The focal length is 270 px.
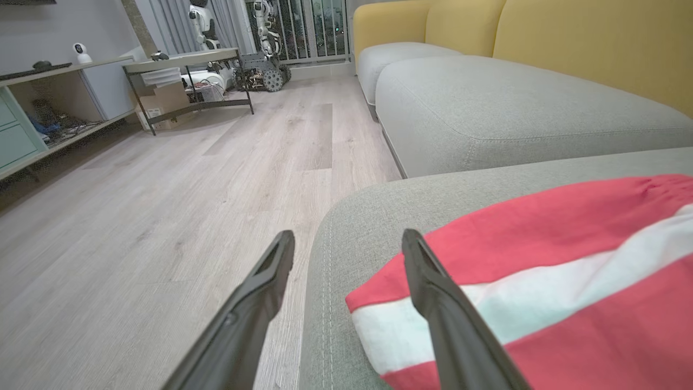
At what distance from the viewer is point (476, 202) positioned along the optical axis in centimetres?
31.4

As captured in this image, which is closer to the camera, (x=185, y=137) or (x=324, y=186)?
(x=324, y=186)

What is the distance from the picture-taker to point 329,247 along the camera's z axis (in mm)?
309

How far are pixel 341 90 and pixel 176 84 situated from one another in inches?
53.25

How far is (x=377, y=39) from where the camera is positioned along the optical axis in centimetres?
238.3

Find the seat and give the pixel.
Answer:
(487, 168)

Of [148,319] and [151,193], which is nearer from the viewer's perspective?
[148,319]

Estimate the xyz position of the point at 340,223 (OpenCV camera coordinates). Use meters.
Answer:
(-0.007, 0.036, 0.339)

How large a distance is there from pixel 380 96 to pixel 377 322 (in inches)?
52.03

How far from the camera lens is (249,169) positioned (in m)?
1.283

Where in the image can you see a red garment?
(541, 244)

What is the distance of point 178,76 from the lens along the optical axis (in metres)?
2.047

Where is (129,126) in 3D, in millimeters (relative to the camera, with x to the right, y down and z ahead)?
(-1795, -568, 2203)

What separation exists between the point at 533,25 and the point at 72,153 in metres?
2.751

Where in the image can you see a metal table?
[184,59]

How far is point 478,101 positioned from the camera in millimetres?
660

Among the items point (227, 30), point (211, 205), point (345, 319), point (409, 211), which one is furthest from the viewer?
point (227, 30)

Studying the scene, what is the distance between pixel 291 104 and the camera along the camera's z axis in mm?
2283

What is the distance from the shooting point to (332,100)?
2.247 metres

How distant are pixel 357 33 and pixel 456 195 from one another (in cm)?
256.3
